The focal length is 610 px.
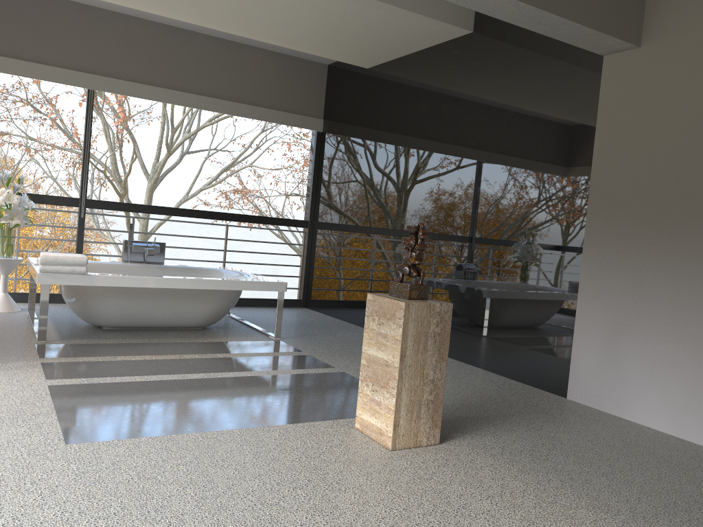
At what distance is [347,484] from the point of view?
241 cm

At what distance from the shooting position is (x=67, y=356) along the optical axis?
4.05 metres

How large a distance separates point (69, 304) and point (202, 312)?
3.45 ft

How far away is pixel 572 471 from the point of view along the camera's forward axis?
2.78 m

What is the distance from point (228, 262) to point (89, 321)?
17.5 ft

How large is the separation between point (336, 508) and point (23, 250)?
8.25 m

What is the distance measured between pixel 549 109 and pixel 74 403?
3625 mm

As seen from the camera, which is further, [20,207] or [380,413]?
[20,207]

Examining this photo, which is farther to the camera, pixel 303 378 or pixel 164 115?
pixel 164 115

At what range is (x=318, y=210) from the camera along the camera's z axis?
7.44 metres

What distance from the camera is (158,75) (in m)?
6.44

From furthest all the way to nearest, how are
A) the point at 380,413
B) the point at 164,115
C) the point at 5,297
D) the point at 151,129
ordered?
the point at 164,115 → the point at 151,129 → the point at 5,297 → the point at 380,413

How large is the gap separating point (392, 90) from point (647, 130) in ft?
9.74

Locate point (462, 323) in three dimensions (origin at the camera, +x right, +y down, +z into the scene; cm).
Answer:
(93, 55, 509)

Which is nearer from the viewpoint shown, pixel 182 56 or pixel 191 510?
pixel 191 510

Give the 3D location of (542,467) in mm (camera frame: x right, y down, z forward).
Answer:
(878, 965, 2794)

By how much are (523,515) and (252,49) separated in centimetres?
600

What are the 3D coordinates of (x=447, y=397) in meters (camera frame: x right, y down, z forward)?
(0.62, 0.89, 3.88)

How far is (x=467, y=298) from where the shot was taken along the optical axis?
5.05 m

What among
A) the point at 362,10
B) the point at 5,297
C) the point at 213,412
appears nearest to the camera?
the point at 213,412

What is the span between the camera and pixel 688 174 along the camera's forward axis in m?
3.51

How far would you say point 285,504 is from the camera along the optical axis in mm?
2192

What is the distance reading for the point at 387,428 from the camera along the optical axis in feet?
9.37
